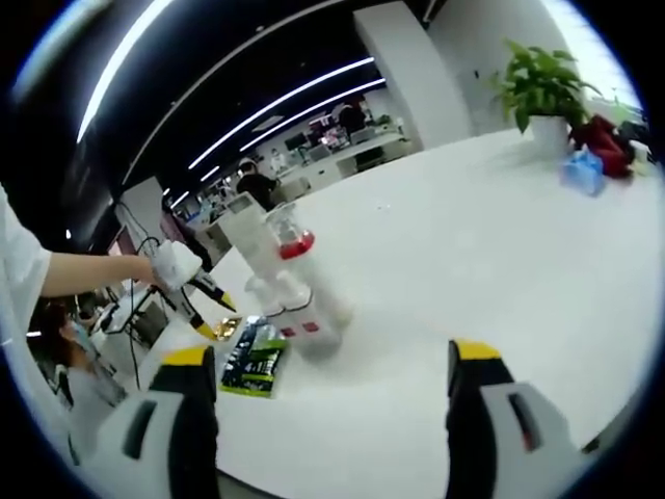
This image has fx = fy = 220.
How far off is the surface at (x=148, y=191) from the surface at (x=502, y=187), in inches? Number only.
213.3
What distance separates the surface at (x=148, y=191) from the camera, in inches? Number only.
133.0
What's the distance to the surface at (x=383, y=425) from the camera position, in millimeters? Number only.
141
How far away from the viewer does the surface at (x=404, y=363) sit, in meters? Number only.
0.189
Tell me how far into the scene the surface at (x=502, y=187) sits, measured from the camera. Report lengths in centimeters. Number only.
36.0
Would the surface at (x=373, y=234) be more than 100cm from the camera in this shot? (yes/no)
No.
